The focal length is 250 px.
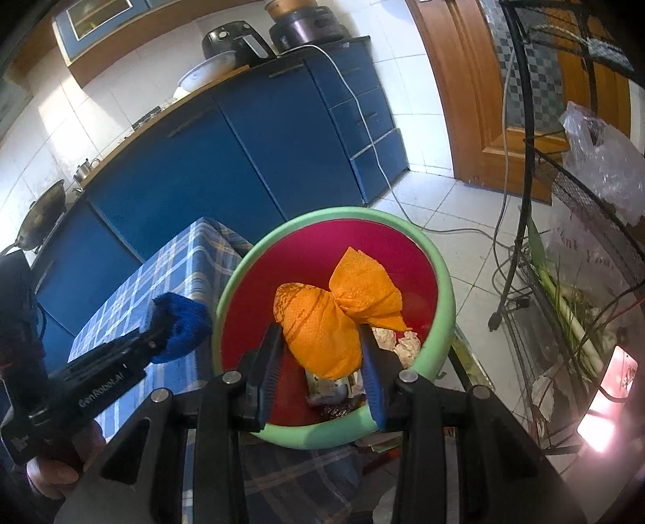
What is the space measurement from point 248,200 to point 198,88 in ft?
1.403

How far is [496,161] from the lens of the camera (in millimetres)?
778

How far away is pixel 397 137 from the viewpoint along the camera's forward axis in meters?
1.115

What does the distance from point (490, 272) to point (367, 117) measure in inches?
32.63

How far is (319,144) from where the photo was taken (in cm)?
86.7

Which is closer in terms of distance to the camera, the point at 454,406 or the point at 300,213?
the point at 454,406

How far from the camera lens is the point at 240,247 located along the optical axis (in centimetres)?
46.2

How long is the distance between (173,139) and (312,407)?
72.9 centimetres

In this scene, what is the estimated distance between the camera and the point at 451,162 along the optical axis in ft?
3.400

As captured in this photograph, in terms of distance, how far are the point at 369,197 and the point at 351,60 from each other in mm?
667

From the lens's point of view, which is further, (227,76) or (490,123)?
(490,123)

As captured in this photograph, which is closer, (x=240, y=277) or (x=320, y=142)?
(x=240, y=277)

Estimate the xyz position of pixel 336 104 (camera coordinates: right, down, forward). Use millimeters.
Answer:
(68, -651, 840)

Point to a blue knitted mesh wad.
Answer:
(184, 319)

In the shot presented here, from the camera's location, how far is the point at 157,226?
23.82 inches

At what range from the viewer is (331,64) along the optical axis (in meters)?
0.743

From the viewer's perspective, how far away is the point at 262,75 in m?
0.618

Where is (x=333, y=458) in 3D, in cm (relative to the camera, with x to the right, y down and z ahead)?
(1.6, 22.3, 22.3)
